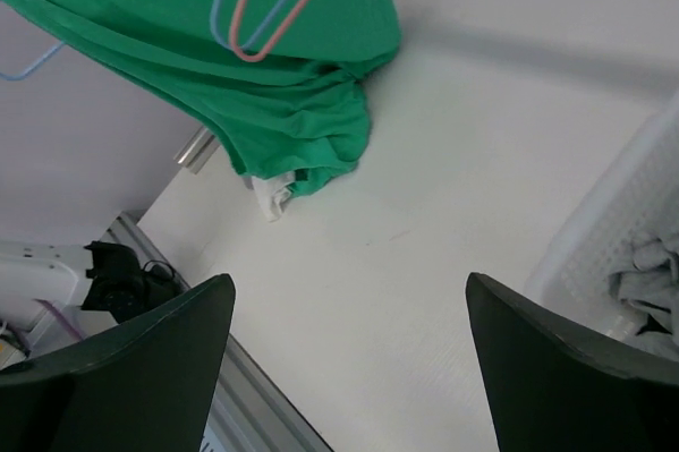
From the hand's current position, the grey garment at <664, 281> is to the right.
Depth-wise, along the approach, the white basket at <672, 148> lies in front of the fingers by 20 cm.
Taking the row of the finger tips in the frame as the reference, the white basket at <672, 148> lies above it.
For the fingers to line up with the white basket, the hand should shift 26 cm right.
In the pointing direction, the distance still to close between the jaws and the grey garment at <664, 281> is 11 cm.
